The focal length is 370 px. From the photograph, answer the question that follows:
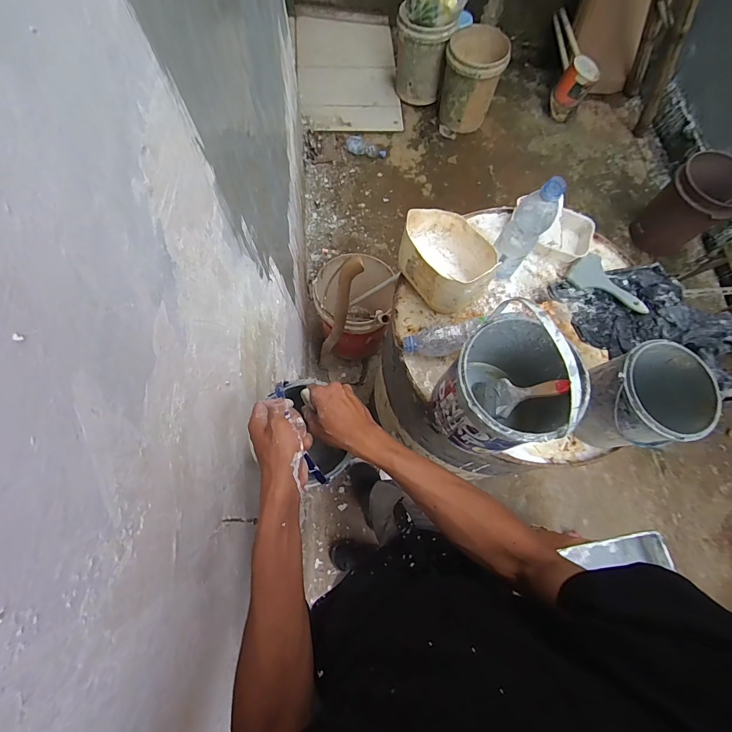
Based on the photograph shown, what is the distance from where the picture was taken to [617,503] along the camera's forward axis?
1.598 m

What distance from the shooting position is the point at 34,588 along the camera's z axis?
0.189m

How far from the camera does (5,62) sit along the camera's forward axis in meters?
0.192

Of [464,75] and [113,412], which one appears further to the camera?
[464,75]

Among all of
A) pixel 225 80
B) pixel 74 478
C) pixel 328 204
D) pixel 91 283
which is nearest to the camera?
pixel 74 478

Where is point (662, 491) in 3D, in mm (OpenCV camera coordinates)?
(1304, 554, 1631)

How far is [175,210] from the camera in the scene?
0.390 metres

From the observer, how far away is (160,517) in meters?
0.319

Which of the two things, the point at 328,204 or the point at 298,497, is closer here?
the point at 298,497

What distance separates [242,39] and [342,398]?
82.6cm

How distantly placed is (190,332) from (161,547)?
0.213 m

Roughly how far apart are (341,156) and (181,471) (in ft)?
7.544

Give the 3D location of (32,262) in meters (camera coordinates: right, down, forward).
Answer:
(-0.181, -0.056, 0.201)

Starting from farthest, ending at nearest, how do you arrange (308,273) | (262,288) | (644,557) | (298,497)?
(308,273) → (644,557) → (262,288) → (298,497)

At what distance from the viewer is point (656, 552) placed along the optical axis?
1.018 meters

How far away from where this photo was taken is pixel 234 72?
704 millimetres

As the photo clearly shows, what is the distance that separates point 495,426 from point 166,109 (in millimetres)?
528

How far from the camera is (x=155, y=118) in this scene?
357 millimetres

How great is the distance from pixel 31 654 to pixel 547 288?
2.886 feet

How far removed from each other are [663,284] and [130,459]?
1.007m

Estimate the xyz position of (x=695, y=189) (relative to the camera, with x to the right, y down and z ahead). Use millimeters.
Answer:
(1534, -821, 1723)

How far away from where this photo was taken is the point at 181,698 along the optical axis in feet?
1.129

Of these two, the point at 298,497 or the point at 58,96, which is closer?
the point at 58,96
